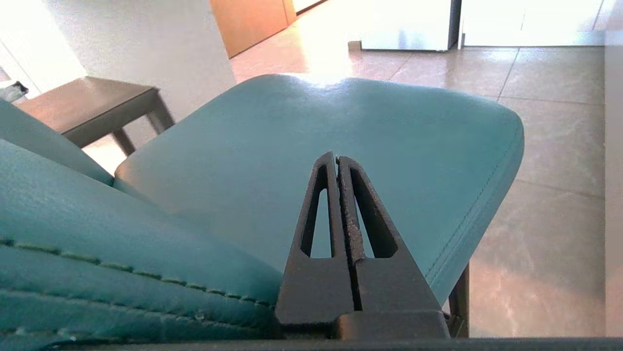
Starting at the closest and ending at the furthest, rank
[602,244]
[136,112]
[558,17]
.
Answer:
[136,112]
[602,244]
[558,17]

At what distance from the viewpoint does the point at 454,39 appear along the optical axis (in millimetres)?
1989

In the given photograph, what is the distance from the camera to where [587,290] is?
0.732 metres

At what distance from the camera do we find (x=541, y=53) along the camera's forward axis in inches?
66.07

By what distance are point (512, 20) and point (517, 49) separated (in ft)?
0.548

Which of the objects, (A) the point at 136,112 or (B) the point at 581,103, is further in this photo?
(B) the point at 581,103

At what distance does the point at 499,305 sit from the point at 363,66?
5.322 ft

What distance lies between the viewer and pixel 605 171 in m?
0.980

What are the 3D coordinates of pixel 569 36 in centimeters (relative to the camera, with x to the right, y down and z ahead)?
(135.4, -74.9, 165.1)

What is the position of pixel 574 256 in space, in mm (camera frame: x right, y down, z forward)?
(668, 205, 799)

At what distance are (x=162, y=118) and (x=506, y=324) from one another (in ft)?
3.023

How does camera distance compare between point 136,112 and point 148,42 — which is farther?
point 148,42

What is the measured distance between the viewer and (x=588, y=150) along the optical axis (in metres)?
1.059

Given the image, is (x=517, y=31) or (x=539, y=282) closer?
(x=539, y=282)

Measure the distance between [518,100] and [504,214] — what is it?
0.719 metres

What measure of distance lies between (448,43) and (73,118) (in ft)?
6.632

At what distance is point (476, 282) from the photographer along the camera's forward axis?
796mm

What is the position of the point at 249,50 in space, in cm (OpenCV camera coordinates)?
(-56.9, -109.3, 270.3)

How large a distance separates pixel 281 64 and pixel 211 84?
1.112m

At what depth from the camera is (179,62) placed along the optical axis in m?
1.175

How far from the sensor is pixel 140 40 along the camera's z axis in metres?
1.070

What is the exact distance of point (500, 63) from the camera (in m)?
1.684

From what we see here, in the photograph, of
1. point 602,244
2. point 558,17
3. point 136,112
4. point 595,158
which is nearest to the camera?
point 136,112
